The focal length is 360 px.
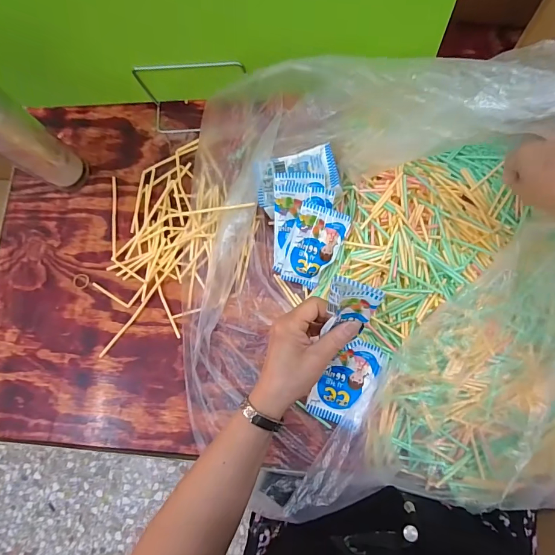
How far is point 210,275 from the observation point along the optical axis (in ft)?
1.594

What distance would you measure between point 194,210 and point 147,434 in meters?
0.306

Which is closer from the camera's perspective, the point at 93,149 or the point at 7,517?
the point at 93,149

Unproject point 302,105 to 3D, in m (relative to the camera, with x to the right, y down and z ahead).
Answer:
(0.036, -0.216, 0.468)

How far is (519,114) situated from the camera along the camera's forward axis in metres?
0.286

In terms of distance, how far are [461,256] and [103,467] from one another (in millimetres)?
1170

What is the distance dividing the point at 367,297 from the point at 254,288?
20.9cm

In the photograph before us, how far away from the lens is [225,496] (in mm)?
333

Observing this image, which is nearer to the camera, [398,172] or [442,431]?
[442,431]

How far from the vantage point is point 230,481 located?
334 mm

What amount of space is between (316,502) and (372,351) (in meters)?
0.182

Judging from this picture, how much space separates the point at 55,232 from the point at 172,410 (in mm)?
308

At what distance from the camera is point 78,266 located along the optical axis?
55.1 cm

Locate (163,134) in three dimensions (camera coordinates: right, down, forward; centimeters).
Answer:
(-16.3, -20.9, 56.8)

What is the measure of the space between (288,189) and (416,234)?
17.0cm

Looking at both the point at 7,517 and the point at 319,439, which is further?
the point at 7,517

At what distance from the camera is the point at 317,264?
1.513 feet

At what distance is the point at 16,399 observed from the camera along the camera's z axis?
1.745 ft

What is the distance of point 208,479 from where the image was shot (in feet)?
1.100

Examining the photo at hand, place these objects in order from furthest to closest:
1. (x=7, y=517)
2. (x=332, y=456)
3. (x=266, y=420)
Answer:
(x=7, y=517), (x=332, y=456), (x=266, y=420)

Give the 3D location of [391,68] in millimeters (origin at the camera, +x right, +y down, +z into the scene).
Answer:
(104, -185, 322)

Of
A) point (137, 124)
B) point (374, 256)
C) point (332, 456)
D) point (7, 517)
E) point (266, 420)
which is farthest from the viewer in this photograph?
point (7, 517)

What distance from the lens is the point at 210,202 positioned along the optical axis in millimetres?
522
